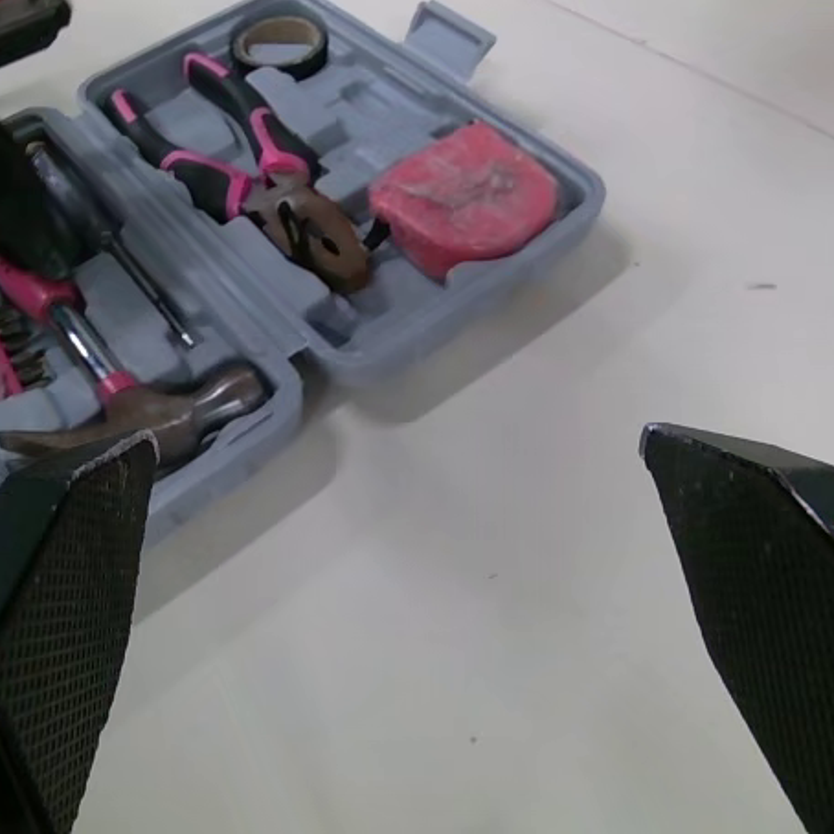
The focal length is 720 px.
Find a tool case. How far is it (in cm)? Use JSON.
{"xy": [386, 98], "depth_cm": 29.8}
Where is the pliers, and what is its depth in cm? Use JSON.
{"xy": [305, 223], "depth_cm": 25.3}
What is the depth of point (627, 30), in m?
0.336
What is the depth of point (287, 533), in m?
0.212
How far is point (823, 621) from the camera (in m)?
0.065
